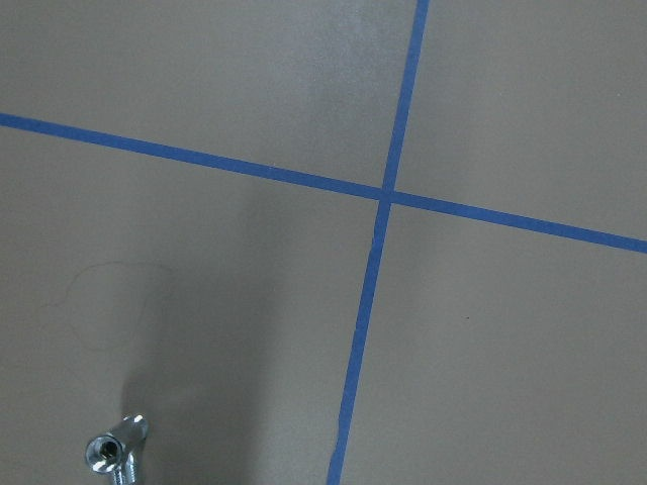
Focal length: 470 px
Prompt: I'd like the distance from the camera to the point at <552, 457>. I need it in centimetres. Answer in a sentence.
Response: The depth of the point at <552, 457> is 36.7cm.

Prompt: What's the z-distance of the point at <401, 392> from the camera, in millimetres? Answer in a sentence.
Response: The depth of the point at <401, 392> is 366mm.

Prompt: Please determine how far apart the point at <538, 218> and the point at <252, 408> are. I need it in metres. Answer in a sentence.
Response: distance from the point at <538, 218> to the point at <252, 408> is roughly 0.275m

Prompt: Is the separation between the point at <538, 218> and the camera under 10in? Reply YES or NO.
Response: NO.

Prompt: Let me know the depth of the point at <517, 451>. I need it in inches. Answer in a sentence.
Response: The estimated depth of the point at <517, 451> from the camera is 14.4in.

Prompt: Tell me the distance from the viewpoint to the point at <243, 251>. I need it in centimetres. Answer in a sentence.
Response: The point at <243, 251> is at a depth of 37.0cm.

